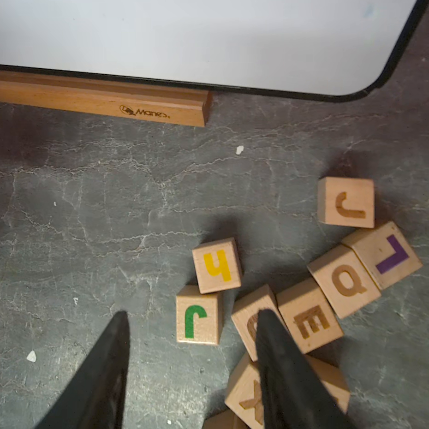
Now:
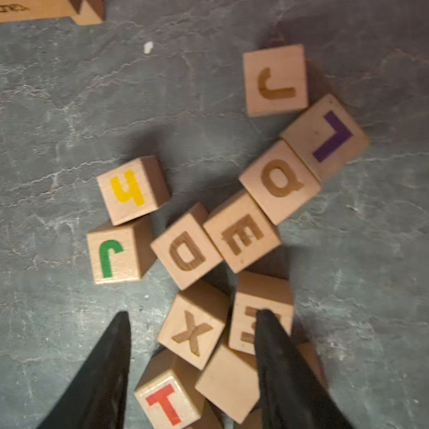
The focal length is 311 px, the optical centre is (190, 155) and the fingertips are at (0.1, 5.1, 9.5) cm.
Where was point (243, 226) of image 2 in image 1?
[313, 314]
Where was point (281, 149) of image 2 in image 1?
[350, 257]
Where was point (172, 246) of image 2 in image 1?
[250, 320]
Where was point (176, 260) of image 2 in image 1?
[252, 333]
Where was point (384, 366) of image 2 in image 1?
out of view
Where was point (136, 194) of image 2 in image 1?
[225, 270]
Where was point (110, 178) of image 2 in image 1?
[204, 253]
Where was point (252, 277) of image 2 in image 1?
[308, 359]
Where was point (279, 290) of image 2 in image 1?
[334, 376]
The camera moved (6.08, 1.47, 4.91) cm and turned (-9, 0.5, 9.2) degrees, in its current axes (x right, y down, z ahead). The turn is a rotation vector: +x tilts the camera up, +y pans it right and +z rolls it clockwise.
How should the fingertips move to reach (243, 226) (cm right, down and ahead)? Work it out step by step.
Match in image 1: (313, 314)
Lens distortion: small
Corrected for the turn = (313, 314) rotated by (9, -0.5, -9.2) degrees = (321, 237)
Shift in x = 321 - 243 = 78 px
Pixels from centre = 321 - 190 = 131 px
Depth = (focal length × move right - pixels from centre × move ahead) / shift = (311 × 6.08 - 131 × 4.91) / 78 = (1890.88 - 643.21) / 78 = 1247.67 / 78 = 16.0 cm
Right of the camera ≈ 2.8 cm
Down from the camera ≈ 3.4 cm
Offset = (right, down, depth) - fingertips = (2.8, 3.4, 16.0) - (0.1, 5.1, 9.5) = (2.7, -1.7, 6.5) cm
Between the fingers? no
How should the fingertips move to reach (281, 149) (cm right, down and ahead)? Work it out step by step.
Match in image 1: (350, 257)
Lens distortion: small
Corrected for the turn = (350, 257) rotated by (9, -0.5, -9.2) degrees = (352, 180)
Shift in x = 352 - 281 = 71 px
Pixels from centre = 352 - 190 = 162 px
Depth = (focal length × move right - pixels from centre × move ahead) / shift = (311 × 6.08 - 162 × 4.91) / 71 = (1890.88 - 795.42) / 71 = 1095.46 / 71 = 15.4 cm
Right of the camera = (x - centre x) × depth / focal length = (281 - 190) × 15.4 / 311 = 4.5 cm
Down from the camera = (y - centre y) × depth / focal length = (149 - 155) × 15.4 / 311 = -0.3 cm
Offset = (right, down, depth) - fingertips = (4.5, -0.3, 15.4) - (0.1, 5.1, 9.5) = (4.4, -5.4, 5.9) cm
Between the fingers? no
